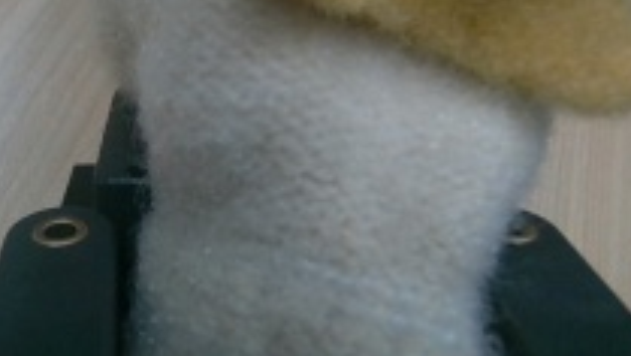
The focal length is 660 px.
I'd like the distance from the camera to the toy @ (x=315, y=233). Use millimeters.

about 63 millimeters

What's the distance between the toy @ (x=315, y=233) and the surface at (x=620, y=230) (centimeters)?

about 18.2 centimeters

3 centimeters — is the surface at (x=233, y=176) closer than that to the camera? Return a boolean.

false

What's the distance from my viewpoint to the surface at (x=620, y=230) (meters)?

about 0.220 meters

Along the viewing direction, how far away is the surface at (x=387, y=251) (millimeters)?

about 63 millimeters

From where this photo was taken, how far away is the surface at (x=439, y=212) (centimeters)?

about 6.4 centimeters

